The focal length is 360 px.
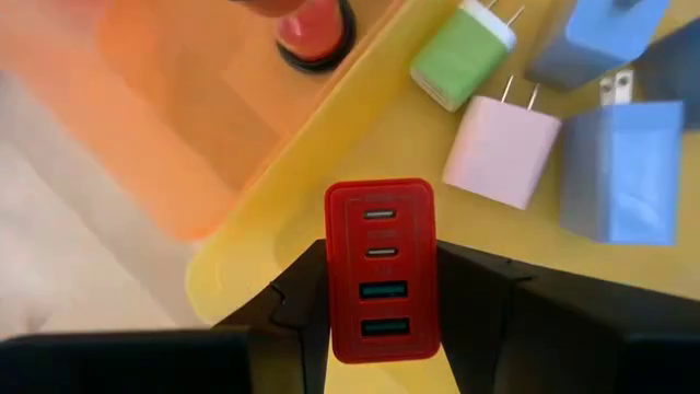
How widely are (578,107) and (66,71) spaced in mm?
317

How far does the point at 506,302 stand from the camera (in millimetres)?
61

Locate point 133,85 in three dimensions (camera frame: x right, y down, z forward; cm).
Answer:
(-14.0, -7.2, 23.0)

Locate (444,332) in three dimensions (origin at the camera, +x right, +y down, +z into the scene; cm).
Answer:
(2.3, 3.3, 8.6)

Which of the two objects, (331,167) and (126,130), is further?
(126,130)

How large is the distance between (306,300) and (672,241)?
0.148 metres

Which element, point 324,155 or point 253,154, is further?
point 253,154

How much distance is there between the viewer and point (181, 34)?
8.69 inches

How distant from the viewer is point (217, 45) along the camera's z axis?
0.711 ft

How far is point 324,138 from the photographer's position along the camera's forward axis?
16.3cm

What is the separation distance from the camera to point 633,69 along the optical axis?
0.551 feet

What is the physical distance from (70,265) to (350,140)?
22.0 cm

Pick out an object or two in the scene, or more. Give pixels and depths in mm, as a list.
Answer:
- red block [382,268]: 89 mm
- green cube [462,55]: 158 mm
- pink cube [503,148]: 160 mm

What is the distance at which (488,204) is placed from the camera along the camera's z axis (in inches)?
7.50

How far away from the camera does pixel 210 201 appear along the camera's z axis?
0.225 m

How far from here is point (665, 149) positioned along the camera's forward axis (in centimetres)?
13.3

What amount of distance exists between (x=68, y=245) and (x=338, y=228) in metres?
0.254

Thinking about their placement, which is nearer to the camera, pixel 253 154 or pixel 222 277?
pixel 222 277
